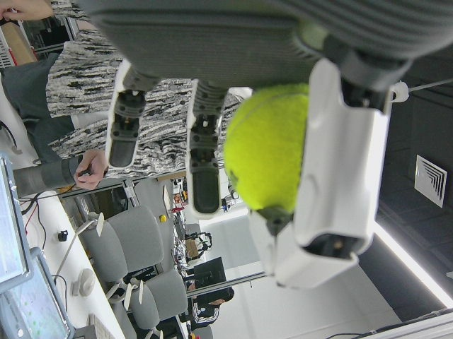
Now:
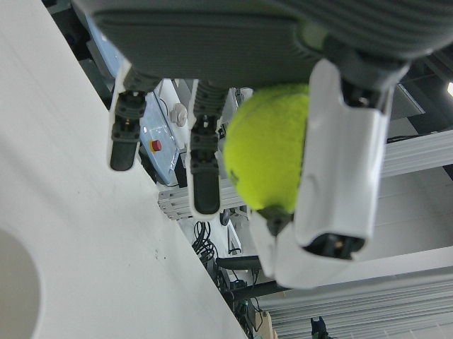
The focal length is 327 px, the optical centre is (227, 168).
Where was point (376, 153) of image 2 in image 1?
on the gripper
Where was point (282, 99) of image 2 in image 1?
moved
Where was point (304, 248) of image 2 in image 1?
on the gripper
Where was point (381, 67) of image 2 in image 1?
on the gripper
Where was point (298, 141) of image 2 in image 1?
moved
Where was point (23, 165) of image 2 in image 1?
out of view
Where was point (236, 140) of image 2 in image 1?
moved
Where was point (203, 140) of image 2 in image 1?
moved
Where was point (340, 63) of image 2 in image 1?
on the gripper
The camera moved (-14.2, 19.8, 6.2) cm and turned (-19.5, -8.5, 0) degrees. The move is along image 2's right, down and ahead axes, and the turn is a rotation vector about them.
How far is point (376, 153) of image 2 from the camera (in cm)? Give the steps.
Match in image 1: it moves with the camera, so can't triangulate
Depth by eye: about 7.9 cm
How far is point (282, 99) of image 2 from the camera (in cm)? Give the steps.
Match in image 1: it moved, so can't triangulate
Depth by eye: about 11.1 cm
